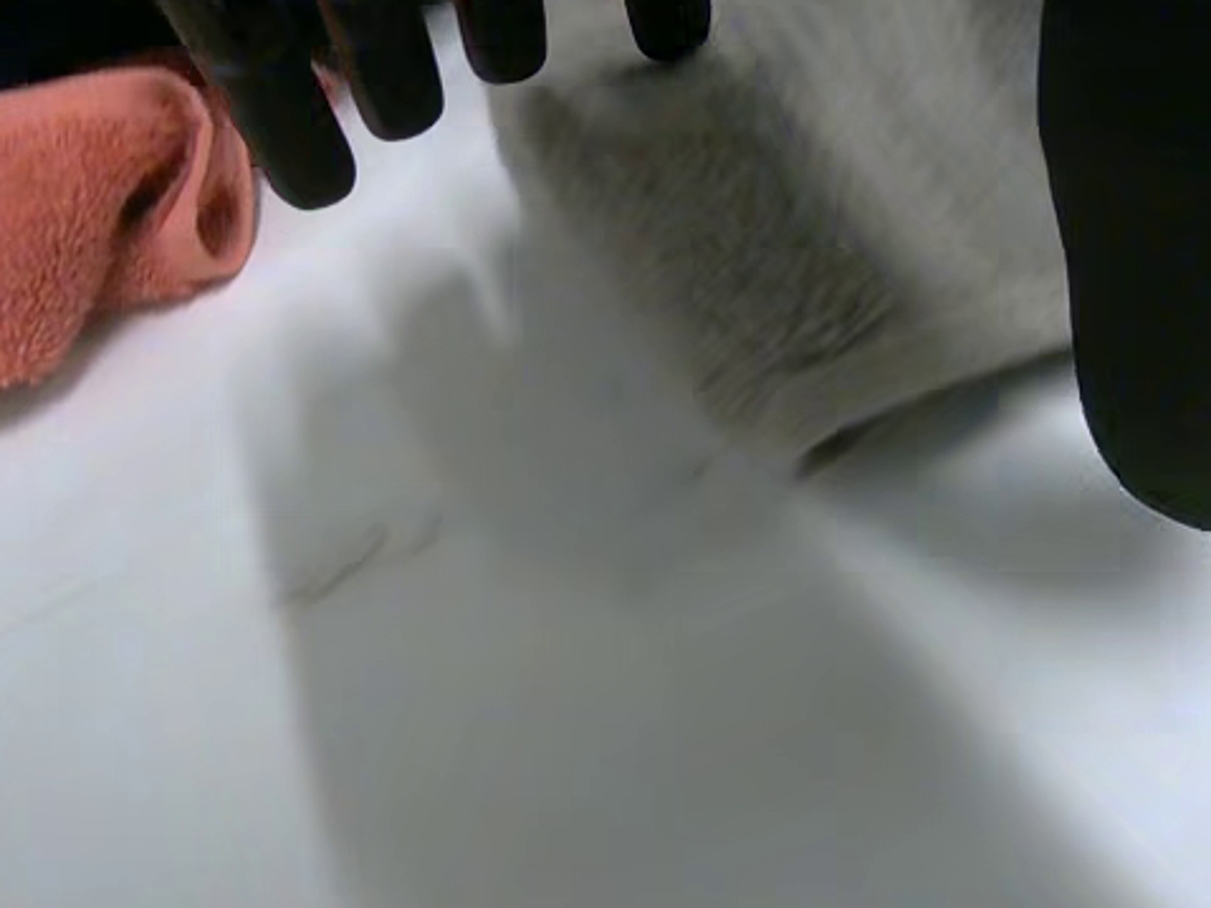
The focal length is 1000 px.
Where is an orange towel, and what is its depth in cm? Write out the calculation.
Pixel: (31, 211)
Endpoints: (15, 92), (70, 347)
Size in the image = √((70 - 15)² + (347 - 92)²) = 261 px
True size ≈ 5.2 cm
Depth = focal length · true size / size in the image = 1000 · 5.2 / 261 = 19.9 cm
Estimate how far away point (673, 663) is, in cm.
15.5
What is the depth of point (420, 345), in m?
0.20
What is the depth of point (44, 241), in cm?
19.7
